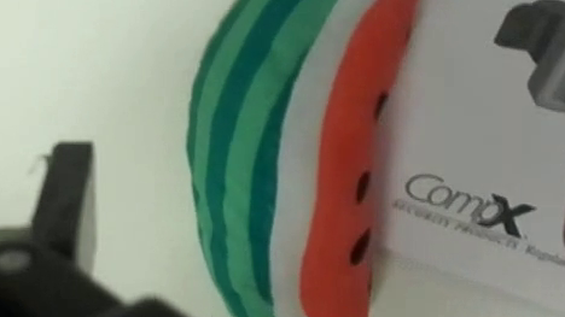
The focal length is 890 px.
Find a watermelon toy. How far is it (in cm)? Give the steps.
Pixel: (307, 47)
Edge pixels: (191, 105), (375, 139)
Size in the image = √((375 − 191)² + (139 − 105)²) = 187 px
Actual size ≈ 4.5 cm
Depth = focal length × actual size / size in the image = 890 × 4.5 / 187 = 21.4 cm
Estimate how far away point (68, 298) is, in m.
0.11
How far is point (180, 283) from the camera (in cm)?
29.6
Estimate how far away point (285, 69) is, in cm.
20.2
